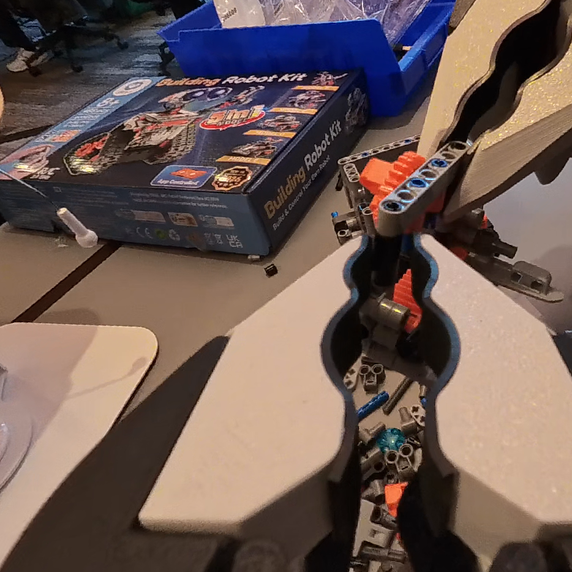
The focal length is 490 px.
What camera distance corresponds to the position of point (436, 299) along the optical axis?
0.100 metres

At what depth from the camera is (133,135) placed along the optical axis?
1.698 feet

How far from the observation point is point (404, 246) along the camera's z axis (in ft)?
0.446

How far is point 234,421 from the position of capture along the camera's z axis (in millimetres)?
80

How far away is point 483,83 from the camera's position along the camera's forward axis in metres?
0.159

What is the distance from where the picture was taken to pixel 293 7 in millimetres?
527

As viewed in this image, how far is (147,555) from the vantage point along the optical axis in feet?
0.211

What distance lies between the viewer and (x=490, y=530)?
0.204ft

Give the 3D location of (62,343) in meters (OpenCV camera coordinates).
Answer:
(-0.155, 0.043, 0.409)

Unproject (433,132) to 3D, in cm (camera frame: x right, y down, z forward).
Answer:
(5.2, -5.2, 16.2)

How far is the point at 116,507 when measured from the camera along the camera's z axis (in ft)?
0.233
